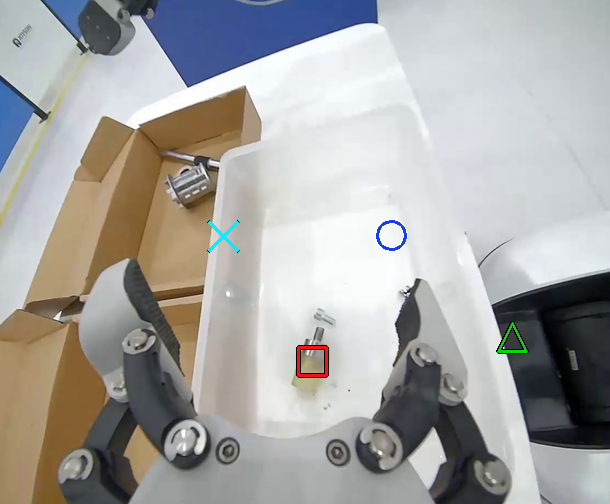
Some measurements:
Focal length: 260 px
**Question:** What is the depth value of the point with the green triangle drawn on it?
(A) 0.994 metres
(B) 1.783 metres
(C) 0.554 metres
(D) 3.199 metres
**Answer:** (C) 0.554 metres

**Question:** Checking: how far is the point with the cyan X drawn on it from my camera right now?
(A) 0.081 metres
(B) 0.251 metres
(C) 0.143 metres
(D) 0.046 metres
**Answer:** (B) 0.251 metres

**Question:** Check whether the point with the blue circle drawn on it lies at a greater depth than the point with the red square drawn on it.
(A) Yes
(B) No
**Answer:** (A) Yes

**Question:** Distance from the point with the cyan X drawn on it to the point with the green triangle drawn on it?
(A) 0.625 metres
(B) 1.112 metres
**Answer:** (A) 0.625 metres

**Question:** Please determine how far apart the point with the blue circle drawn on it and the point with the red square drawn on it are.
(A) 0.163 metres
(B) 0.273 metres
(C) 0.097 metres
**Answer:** (A) 0.163 metres

